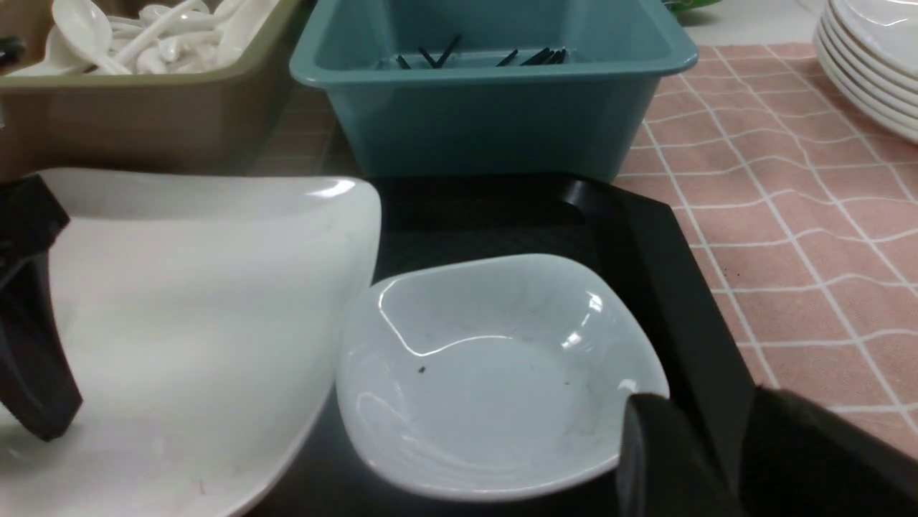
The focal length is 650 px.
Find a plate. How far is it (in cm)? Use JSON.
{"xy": [498, 356], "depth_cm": 31.1}
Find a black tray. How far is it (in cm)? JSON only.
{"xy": [457, 220], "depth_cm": 40.3}
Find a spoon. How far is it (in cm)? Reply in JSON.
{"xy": [81, 31], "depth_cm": 50.1}
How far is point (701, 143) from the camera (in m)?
0.467
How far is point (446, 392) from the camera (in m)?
0.296
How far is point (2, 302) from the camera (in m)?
0.204
